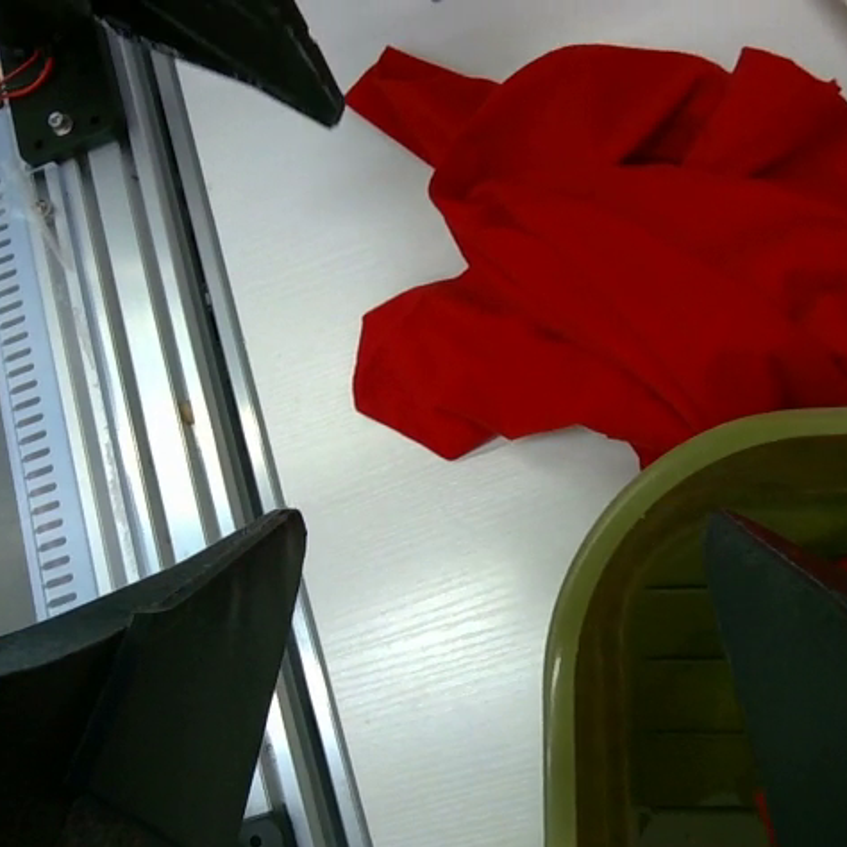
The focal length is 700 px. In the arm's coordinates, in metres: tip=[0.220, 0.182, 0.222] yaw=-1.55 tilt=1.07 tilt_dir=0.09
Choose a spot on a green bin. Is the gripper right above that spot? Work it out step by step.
Green bin: at (647, 742)
Where the gripper would land: (561, 553)
Offset right in the image: about 0.039 m
Offset up in the image: about -0.086 m
Image right, in the arm's axes = (cos(yaw), sin(yaw)) = (cos(-1.55), sin(-1.55)) = (0.021, -1.000)
Image up, in the arm's axes = (-sin(yaw), cos(yaw)) = (1.000, 0.021)
Move = offset right * image right + offset up * image up = 0.039 * (0.021, -1.000) + (-0.086) * (1.000, 0.021) = (-0.085, -0.041) m
Target = tip + move = (0.220, 0.182) + (-0.085, -0.041) = (0.135, 0.141) m
Length of the move = sqrt((-0.085)^2 + (-0.041)^2) = 0.094 m
Lined up (within 0.02 m)? 0.094 >= 0.02, so no
